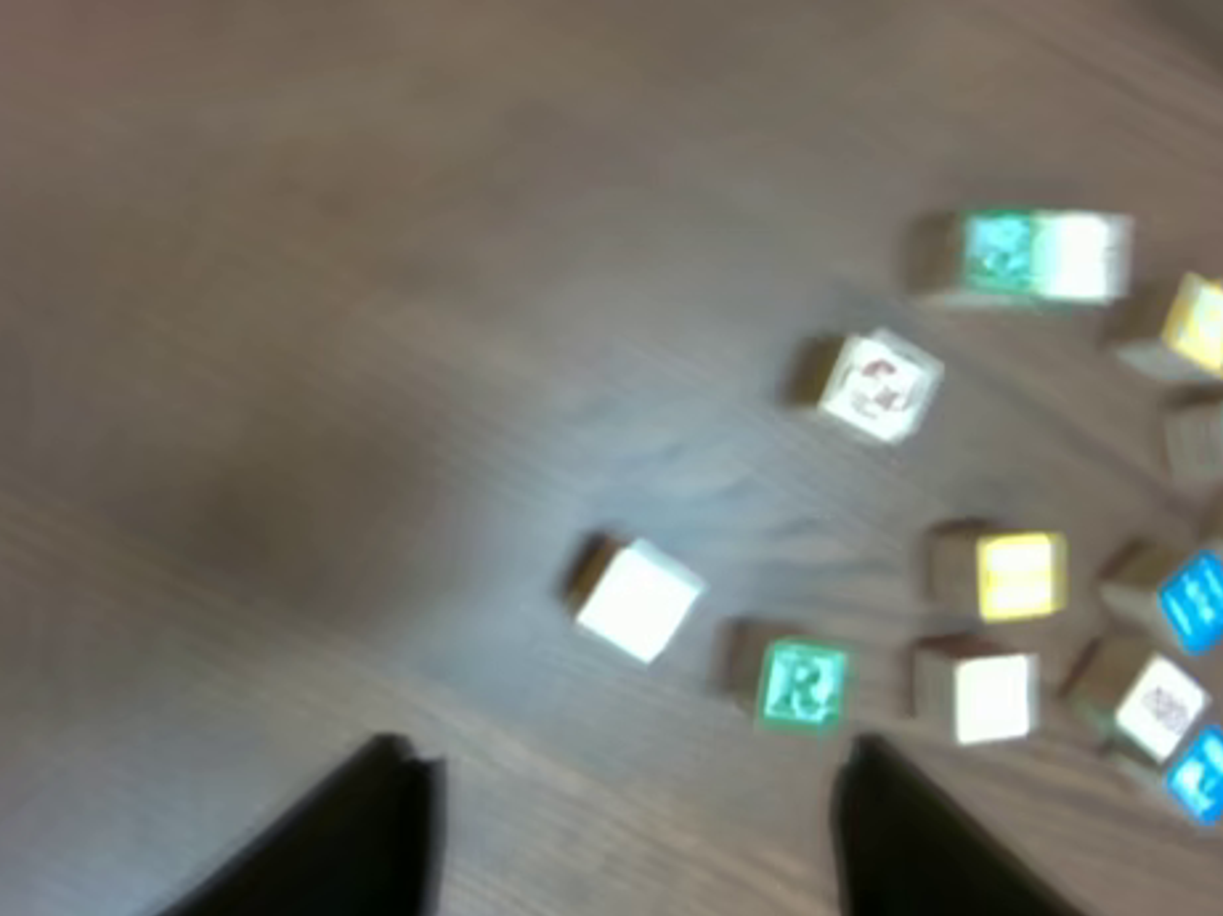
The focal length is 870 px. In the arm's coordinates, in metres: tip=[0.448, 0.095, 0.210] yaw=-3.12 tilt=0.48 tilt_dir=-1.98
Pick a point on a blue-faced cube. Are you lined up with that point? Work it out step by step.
Blue-faced cube: at (1168, 590)
Spot straight below the gripper: (475, 556)
Gap right in the image: about 0.262 m
Gap up in the image: about -0.014 m
Image right, in the arm's axes = (cos(yaw), sin(yaw)) = (cos(-3.12), sin(-3.12)) = (-1.000, -0.022)
Image up, in the arm's axes = (-sin(yaw), cos(yaw)) = (0.022, -1.000)
Move = gap right * image right + gap up * image up = 0.262 * (-1.000, -0.022) + (-0.014) * (0.022, -1.000) = (-0.262, 0.008) m
Target = tip + move = (0.448, 0.095) + (-0.262, 0.008) = (0.186, 0.103) m
Distance to move = sqrt((-0.262)^2 + 0.008^2) = 0.262 m
Lined up (within 0.02 m)? 0.262 >= 0.02, so no
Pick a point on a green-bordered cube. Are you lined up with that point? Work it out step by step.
Green-bordered cube: at (1009, 258)
Spot straight below the gripper: (475, 556)
Gap right in the image: about 0.187 m
Gap up in the image: about 0.108 m
Image right, in the arm's axes = (cos(yaw), sin(yaw)) = (cos(-3.12), sin(-3.12)) = (-1.000, -0.022)
Image up, in the arm's axes = (-sin(yaw), cos(yaw)) = (0.022, -1.000)
Move = gap right * image right + gap up * image up = 0.187 * (-1.000, -0.022) + 0.108 * (0.022, -1.000) = (-0.185, -0.112) m
Target = tip + move = (0.448, 0.095) + (-0.185, -0.112) = (0.263, -0.017) m
Distance to move = sqrt((-0.185)^2 + (-0.112)^2) = 0.216 m
Lined up (within 0.02 m)? 0.216 >= 0.02, so no
